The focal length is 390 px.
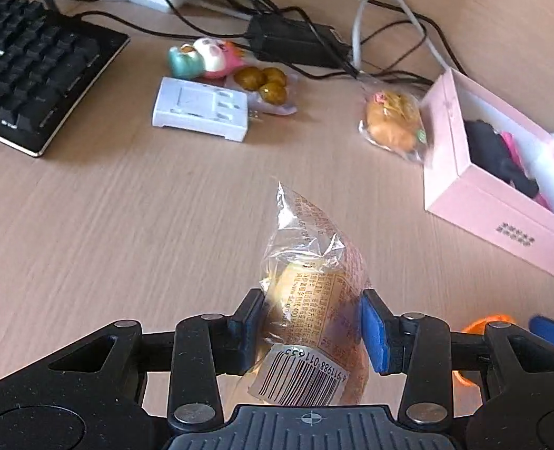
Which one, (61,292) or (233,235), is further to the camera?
(233,235)

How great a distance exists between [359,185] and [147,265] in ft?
0.642

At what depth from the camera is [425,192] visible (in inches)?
14.55

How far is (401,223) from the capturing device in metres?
0.334

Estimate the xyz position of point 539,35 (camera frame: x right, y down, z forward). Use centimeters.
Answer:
(34.5, -25.0, 39.3)

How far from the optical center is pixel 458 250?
339 millimetres

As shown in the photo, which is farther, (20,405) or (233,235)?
(233,235)

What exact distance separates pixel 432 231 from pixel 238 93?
0.703 feet

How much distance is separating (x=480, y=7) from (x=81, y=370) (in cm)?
52.8

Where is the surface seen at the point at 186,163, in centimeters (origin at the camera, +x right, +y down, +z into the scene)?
(-6.9, -4.6, 29.1)

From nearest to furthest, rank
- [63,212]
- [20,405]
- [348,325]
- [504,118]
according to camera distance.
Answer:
[20,405] < [348,325] < [63,212] < [504,118]

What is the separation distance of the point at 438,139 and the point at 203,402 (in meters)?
0.383

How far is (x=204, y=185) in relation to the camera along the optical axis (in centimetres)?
28.6

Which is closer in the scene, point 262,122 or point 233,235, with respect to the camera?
point 233,235

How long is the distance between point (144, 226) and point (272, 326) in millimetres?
159

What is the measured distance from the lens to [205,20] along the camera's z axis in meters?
0.417

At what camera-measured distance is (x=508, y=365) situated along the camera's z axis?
0.222 feet

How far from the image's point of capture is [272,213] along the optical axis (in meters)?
0.293

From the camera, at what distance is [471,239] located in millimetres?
355

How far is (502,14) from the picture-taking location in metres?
0.390

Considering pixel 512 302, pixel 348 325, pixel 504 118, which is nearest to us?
pixel 348 325

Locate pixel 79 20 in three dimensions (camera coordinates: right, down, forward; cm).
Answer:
(-18.0, -17.8, 28.6)

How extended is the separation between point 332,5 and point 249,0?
4.09 inches
